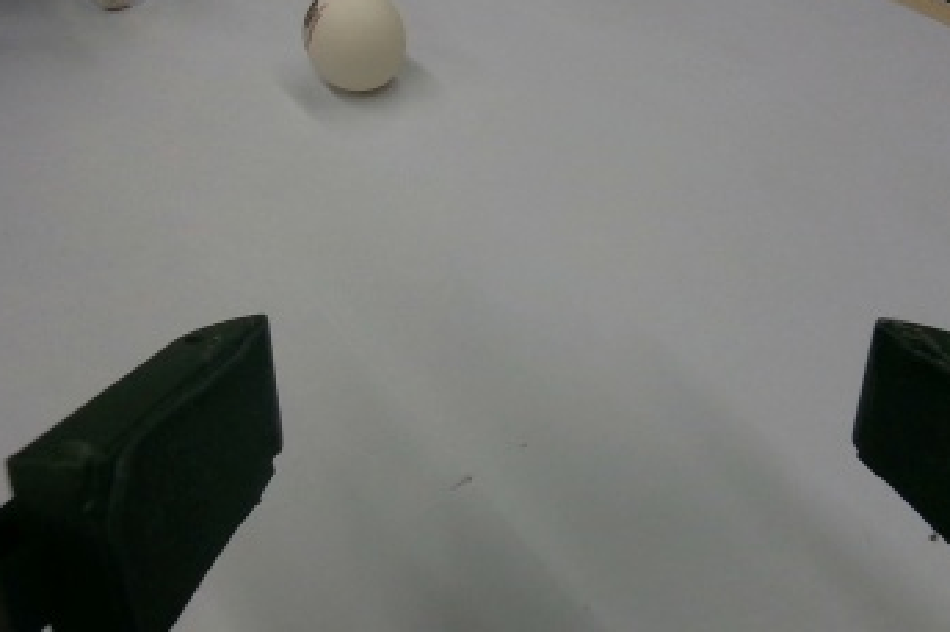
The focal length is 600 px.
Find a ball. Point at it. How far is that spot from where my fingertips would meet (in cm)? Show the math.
Where the fingertips would meet: at (562, 335), depth ≈ 11.2 cm
Ball: at (354, 37), depth ≈ 22.4 cm
Forward = object depth − fingertip depth = 22.4 − 11.2 = 11.2 cm
Right of the fingertips ≈ -6.9 cm
Down from the fingertips ≈ -10.5 cm
Distance = √(forward² + right² + down²) = √(11.2² + (-6.9)² + (-10.5)²) = 16.8 cm
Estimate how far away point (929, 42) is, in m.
0.33
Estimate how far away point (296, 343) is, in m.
0.17
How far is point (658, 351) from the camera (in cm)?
18.5
